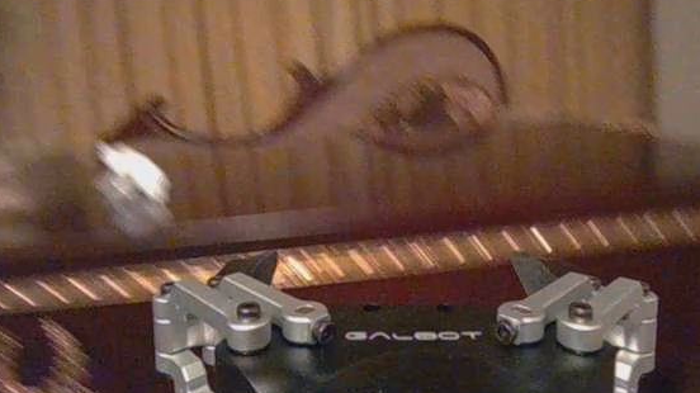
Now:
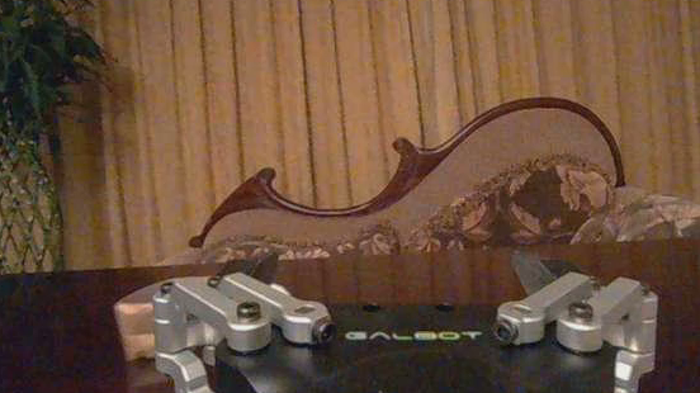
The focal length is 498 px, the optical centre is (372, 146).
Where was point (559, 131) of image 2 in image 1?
[451, 57]
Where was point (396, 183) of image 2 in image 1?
[294, 110]
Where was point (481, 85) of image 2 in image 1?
[380, 17]
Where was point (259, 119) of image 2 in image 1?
[151, 50]
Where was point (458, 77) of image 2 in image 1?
[358, 8]
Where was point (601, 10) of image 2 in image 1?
out of view
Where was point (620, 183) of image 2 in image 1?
[505, 106]
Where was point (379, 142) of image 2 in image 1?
[280, 74]
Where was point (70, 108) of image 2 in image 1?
out of view
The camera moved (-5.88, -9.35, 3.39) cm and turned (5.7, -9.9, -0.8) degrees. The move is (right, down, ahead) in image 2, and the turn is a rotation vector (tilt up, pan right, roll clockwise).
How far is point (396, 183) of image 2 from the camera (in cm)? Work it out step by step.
In image 1: (294, 110)
Lens distortion: small
Corrected for the turn = (294, 110) rotated by (-5.7, 9.9, 0.8) degrees = (381, 159)
Parallax in y = 159 - 183 = -24 px
Pixels from centre = 159 - 146 = 13 px
Depth = (focal length × move down - pixels from centre × move ahead) / parallax = (498 × (-9.35) - 13 × 3.39) / (-24) = (-4656.3 - 44.07) / (-24) = -4700.37 / (-24) = 195.8 cm
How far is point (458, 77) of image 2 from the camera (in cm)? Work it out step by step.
In image 1: (358, 8)
Lens distortion: small
Corrected for the turn = (358, 8) rotated by (-5.7, 9.9, 0.8) degrees = (446, 59)
Parallax in y = 59 - 77 = -18 px
Pixels from centre = 59 - 146 = -87 px
Depth = (focal length × move down - pixels from centre × move ahead) / parallax = (498 × (-9.35) - (-87) × 3.39) / (-18) = (-4656.3 - (-294.93)) / (-18) = -4361.37 / (-18) = 242.3 cm
